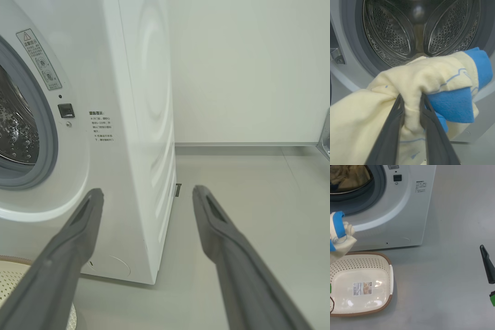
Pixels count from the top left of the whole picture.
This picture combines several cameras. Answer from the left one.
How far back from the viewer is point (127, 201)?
1.280 feet

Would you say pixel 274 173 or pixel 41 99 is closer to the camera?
pixel 41 99

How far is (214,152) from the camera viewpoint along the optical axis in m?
1.04

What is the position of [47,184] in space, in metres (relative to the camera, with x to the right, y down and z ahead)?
(-0.237, 0.039, 0.435)

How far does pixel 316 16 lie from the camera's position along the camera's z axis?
2.207ft

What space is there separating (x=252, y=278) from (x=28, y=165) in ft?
1.76

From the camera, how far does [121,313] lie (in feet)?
1.66

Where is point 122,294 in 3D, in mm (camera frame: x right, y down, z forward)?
(-103, 318, 545)

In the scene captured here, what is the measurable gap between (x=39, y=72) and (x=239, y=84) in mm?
691

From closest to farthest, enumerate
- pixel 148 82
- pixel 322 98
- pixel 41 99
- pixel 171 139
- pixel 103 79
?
1. pixel 103 79
2. pixel 41 99
3. pixel 148 82
4. pixel 171 139
5. pixel 322 98

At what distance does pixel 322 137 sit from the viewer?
2.955 ft

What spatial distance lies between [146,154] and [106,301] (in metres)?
0.38

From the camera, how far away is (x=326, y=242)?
0.64 m

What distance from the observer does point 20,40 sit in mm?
284

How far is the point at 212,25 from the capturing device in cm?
71.3

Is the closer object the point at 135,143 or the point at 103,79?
the point at 103,79

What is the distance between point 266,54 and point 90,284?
87.2 centimetres

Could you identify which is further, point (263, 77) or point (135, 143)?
point (263, 77)

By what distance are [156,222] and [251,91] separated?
592 mm

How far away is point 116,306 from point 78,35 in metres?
0.56

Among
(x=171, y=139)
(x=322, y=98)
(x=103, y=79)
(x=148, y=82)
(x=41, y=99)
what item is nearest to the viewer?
(x=103, y=79)

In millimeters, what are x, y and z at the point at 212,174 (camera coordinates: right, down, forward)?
(189, 37, 922)

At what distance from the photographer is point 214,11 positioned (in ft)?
2.26
